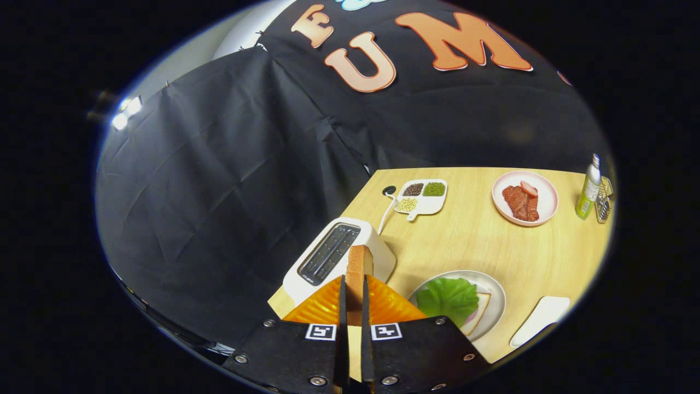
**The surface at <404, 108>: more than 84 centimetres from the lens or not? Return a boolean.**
false

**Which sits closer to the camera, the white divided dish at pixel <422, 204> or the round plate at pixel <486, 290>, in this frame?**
Going with the round plate.

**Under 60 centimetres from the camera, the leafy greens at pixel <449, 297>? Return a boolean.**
true

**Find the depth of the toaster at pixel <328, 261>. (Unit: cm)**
About 29.4 centimetres.

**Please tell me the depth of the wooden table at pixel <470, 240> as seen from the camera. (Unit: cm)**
The camera is 34.4 centimetres from the wooden table at pixel <470, 240>.

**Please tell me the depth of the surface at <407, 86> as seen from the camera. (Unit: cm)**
Maybe 51.9 centimetres.

